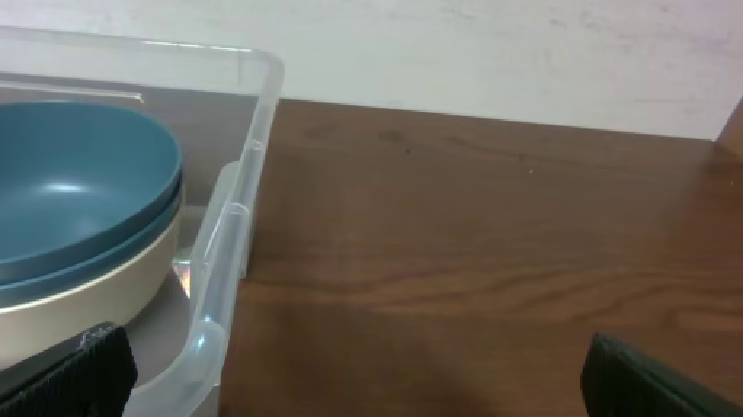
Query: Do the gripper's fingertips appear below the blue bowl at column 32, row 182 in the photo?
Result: Yes.
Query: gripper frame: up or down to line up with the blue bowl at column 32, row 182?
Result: Move the gripper down.
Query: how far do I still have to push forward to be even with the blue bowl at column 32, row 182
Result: Approx. 217 mm.
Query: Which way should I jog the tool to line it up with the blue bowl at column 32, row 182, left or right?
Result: Pretty sure it's left.
